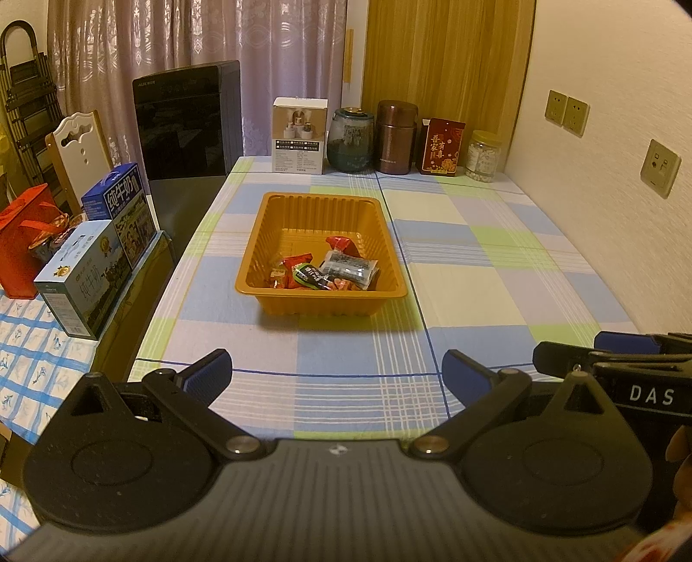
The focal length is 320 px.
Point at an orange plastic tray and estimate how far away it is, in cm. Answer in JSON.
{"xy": [292, 223], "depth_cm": 59.7}
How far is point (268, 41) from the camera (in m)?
1.329
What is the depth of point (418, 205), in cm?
71.7
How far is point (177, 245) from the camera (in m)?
1.167
